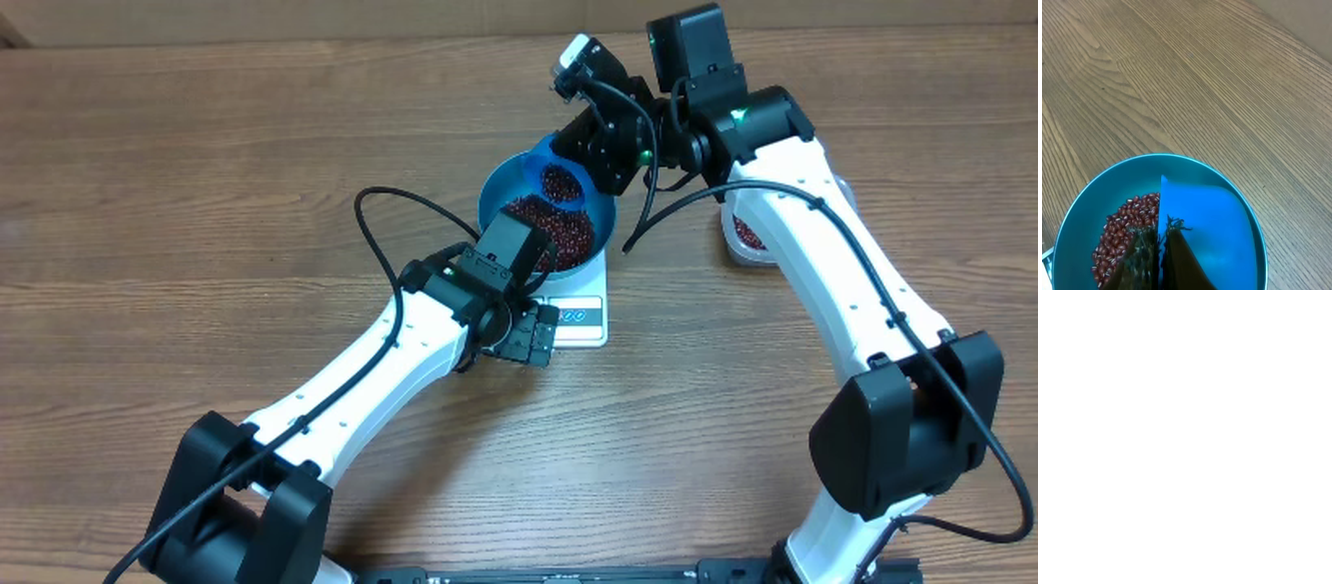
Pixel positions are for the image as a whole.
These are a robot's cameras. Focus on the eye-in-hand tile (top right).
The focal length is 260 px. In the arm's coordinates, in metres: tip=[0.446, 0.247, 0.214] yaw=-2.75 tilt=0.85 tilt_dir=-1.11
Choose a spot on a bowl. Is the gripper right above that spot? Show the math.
Bowl: pixel (1075, 234)
Going straight down, the gripper lands at: (1180, 253)
Gap right in the image ≈ -0.091 m
Gap up in the image ≈ 0.012 m
Image right, in the arm's axes = (cos(yaw), sin(yaw)) = (cos(-2.75), sin(-2.75)) = (-0.924, -0.382)
Image up, in the arm's axes = (-sin(yaw), cos(yaw)) = (0.382, -0.924)
Move = gap right · image right + gap up · image up = -0.091 · (-0.924, -0.382) + 0.012 · (0.382, -0.924) = (0.089, 0.024) m
Target = tip + move = (0.446, 0.247) + (0.089, 0.024) = (0.535, 0.271) m
Length of the move = √(0.089² + 0.024²) = 0.092 m
Lined up (within 0.02 m)? 0.092 ≥ 0.02, so no
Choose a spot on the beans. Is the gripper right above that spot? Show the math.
Beans: pixel (1121, 234)
Going straight down, the gripper lands at: (1180, 253)
Gap right in the image ≈ -0.057 m
Gap up in the image ≈ 0.015 m
Image right, in the arm's axes = (cos(yaw), sin(yaw)) = (cos(-2.75), sin(-2.75)) = (-0.924, -0.382)
Image up, in the arm's axes = (-sin(yaw), cos(yaw)) = (0.382, -0.924)
Move = gap right · image right + gap up · image up = -0.057 · (-0.924, -0.382) + 0.015 · (0.382, -0.924) = (0.058, 0.008) m
Target = tip + move = (0.446, 0.247) + (0.058, 0.008) = (0.504, 0.255) m
Length of the move = √(0.058² + 0.008²) = 0.059 m
Lined up (within 0.02 m)? 0.059 ≥ 0.02, so no
